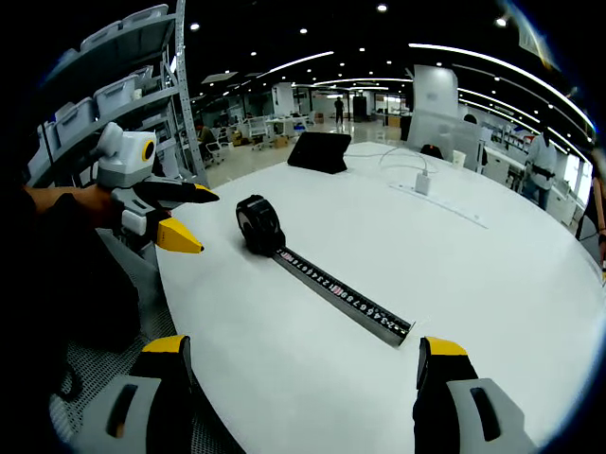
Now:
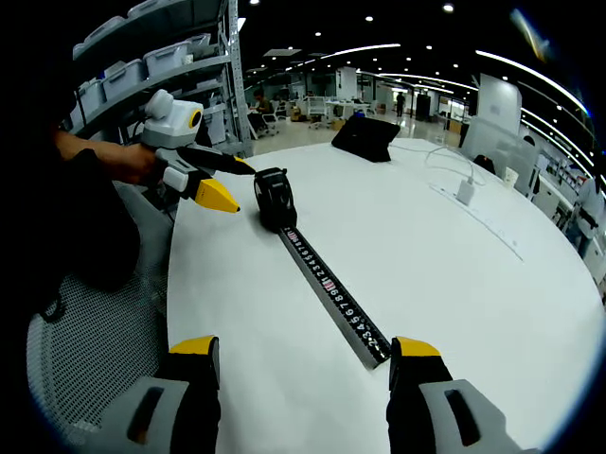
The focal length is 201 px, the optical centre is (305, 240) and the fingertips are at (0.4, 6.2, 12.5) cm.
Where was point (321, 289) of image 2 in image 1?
[332, 296]
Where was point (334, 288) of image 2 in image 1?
[343, 292]
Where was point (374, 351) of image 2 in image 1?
[395, 331]
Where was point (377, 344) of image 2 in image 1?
[395, 324]
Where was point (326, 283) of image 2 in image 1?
[334, 289]
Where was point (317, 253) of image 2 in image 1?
[316, 266]
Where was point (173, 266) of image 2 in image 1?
[175, 312]
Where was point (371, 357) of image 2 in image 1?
[395, 336]
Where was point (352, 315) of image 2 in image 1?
[366, 309]
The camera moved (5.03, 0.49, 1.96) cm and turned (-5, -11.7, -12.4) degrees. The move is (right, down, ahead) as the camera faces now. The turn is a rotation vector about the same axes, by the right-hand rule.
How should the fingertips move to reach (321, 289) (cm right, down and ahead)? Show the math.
Match in image 1: (332, 296)
Lens distortion: small
With the camera's turn undone = (332, 296) rotated by (5, 11.7, 12.4) degrees = (363, 289)
Shift in x = 363 - 321 = 42 px
Pixels from centre = 363 - 305 = 58 px
Depth = (focal length · move right - pixels from centre · move ahead) / shift = (201 · 5.03 - 58 · 1.96) / 42 = (1011.03 - 113.68) / 42 = 897.35 / 42 = 21.4 cm
Right of the camera ≈ 1.7 cm
Down from the camera ≈ 5.4 cm
From the fingertips = (right, down, depth) - fingertips = (1.7, 5.4, 21.4) - (0.4, 6.2, 12.5) = (1.3, -0.8, 8.9) cm
Between the fingers? no
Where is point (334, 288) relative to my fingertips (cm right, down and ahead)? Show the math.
Match in image 1: (343, 292)
Lens distortion: small
With the camera's turn undone = (343, 292) rotated by (5, 11.7, 12.4) degrees = (375, 288)
Shift in x = 375 - 334 = 41 px
Pixels from centre = 375 - 305 = 70 px
Depth = (focal length · move right - pixels from centre · move ahead) / shift = (201 · 5.03 - 70 · 1.96) / 41 = (1011.03 - 137.2) / 41 = 873.83 / 41 = 21.3 cm
Right of the camera ≈ 3.2 cm
Down from the camera ≈ 5.3 cm
From the fingertips = (right, down, depth) - fingertips = (3.2, 5.3, 21.3) - (0.4, 6.2, 12.5) = (2.8, -0.9, 8.8) cm
Between the fingers? no
